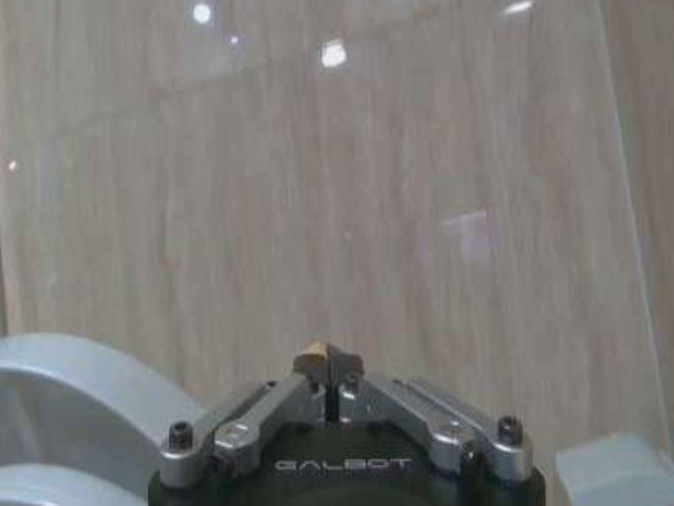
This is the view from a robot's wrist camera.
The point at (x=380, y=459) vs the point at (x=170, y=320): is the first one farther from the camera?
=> no
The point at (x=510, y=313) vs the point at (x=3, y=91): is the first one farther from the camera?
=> no
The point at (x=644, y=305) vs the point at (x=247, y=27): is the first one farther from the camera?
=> no
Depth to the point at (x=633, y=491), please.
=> 552 millimeters
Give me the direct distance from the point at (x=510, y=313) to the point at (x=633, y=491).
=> 219 millimeters
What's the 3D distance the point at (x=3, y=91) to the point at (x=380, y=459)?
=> 1003 millimeters
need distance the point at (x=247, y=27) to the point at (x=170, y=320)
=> 386 millimeters
